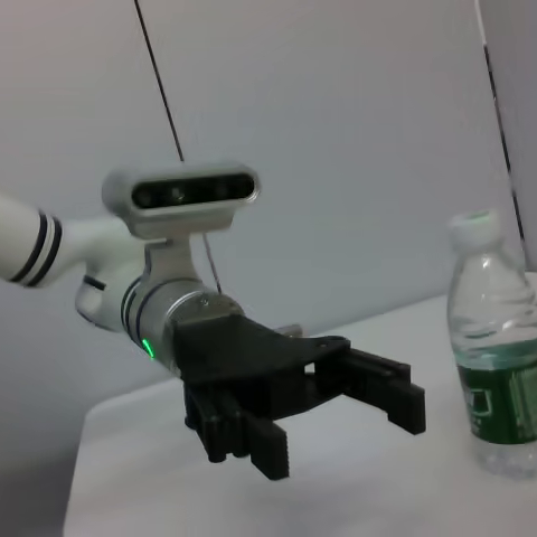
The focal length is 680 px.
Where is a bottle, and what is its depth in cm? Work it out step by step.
Position in the image: (496, 318)
Edge pixels: (475, 212), (525, 477)
Size in pixels = sqrt((525 - 475)^2 + (477 - 212)^2) = 270 px
True size ≈ 17.9 cm
Distance from the camera = focal length * true size / size in pixels = 680 * 17.9 / 270 = 45.1 cm
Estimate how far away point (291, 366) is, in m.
0.351
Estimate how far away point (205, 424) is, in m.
0.318
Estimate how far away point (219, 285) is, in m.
0.847
